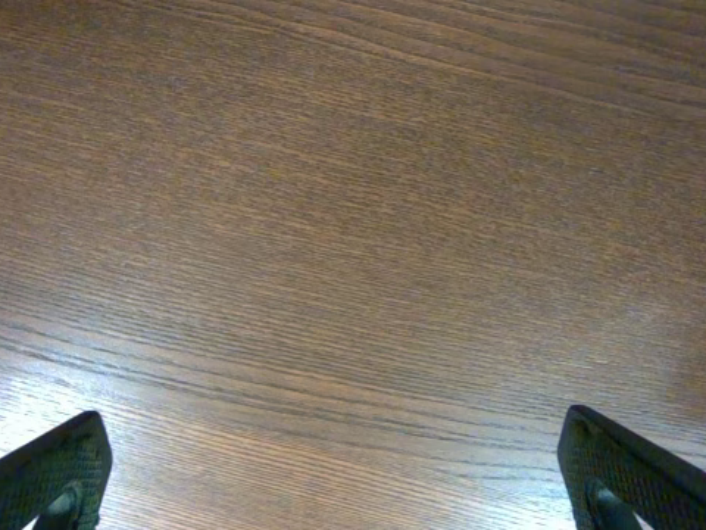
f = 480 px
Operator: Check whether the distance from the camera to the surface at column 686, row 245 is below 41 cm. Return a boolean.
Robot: True
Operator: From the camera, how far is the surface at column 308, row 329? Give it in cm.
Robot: 21.2 cm
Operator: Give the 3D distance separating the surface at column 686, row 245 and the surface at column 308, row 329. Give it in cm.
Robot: 16.1 cm
